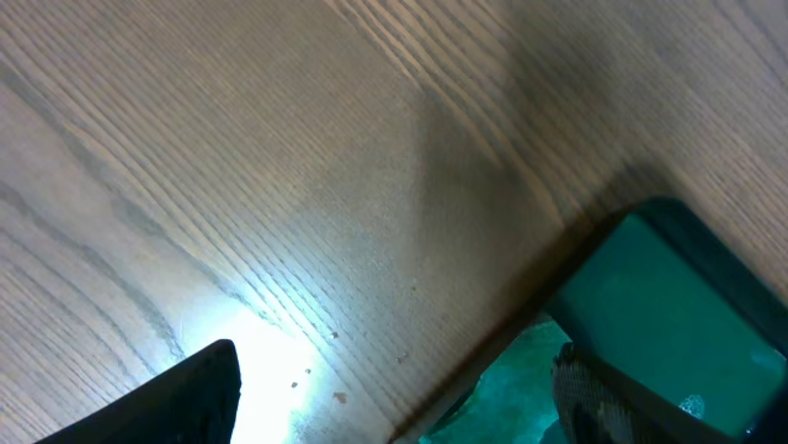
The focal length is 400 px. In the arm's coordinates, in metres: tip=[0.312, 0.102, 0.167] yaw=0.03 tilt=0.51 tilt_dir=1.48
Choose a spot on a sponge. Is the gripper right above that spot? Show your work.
Sponge: at (517, 382)
Going straight down, the gripper lands at: (377, 284)
Offset right in the picture: about 0.086 m
Offset up in the picture: about -0.058 m
Picture right, in the arm's axes = (cos(yaw), sin(yaw)) = (cos(0.03), sin(0.03)) = (1.000, 0.030)
Picture up, in the arm's axes = (-sin(yaw), cos(yaw)) = (-0.030, 1.000)
Move = offset right * picture right + offset up * picture up = 0.086 * (1.000, 0.030) + (-0.058) * (-0.030, 1.000) = (0.088, -0.055) m
Target = tip + move = (0.312, 0.102) + (0.088, -0.055) = (0.400, 0.047) m
Length of the move = sqrt(0.088^2 + (-0.055)^2) = 0.104 m
Lined up (within 0.02 m)? 0.104 >= 0.02, so no
